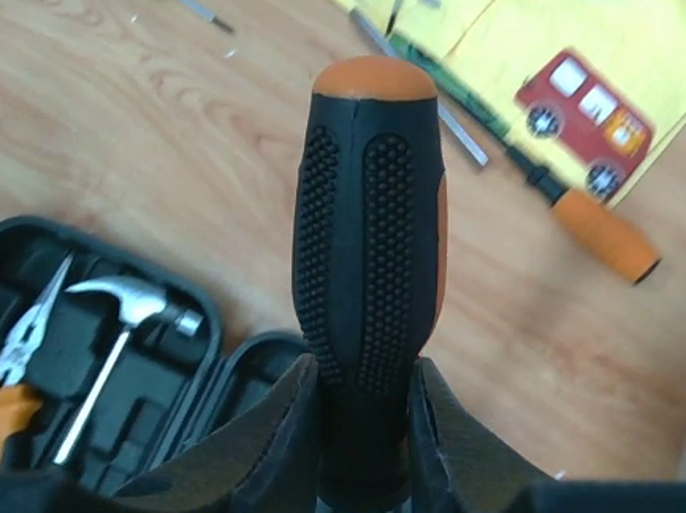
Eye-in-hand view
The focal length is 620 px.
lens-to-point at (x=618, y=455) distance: 329 mm.
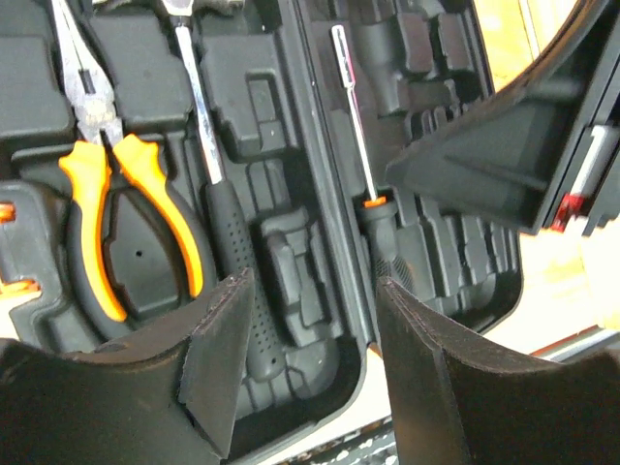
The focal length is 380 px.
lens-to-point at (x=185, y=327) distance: 88 mm.
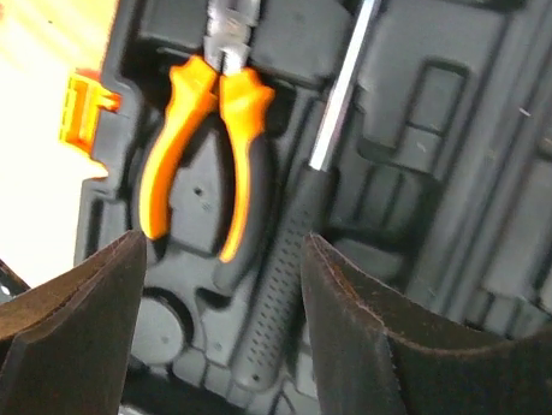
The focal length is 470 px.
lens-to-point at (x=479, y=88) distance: 161 mm.
